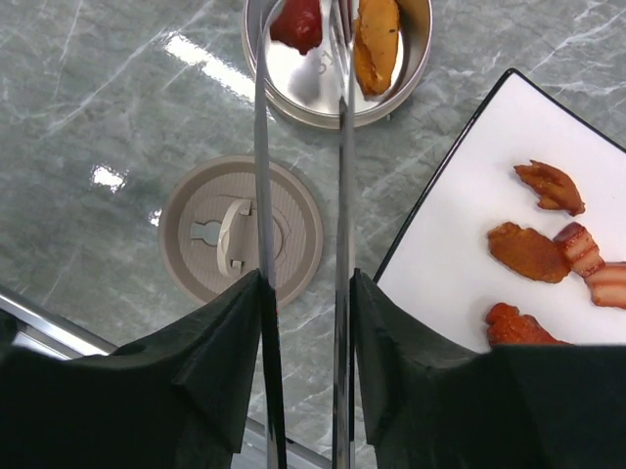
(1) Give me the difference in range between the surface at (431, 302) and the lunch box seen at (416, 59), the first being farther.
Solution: about 4.6 centimetres
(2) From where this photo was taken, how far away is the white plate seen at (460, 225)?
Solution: about 27.6 centimetres
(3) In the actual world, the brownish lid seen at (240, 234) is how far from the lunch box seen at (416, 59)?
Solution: about 16.2 centimetres
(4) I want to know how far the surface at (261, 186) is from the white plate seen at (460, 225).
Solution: about 14.4 centimetres
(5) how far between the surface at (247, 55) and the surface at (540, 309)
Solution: about 27.2 centimetres
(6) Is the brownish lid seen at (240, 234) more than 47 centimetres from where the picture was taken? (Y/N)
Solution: N
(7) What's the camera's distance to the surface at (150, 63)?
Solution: about 27.1 centimetres
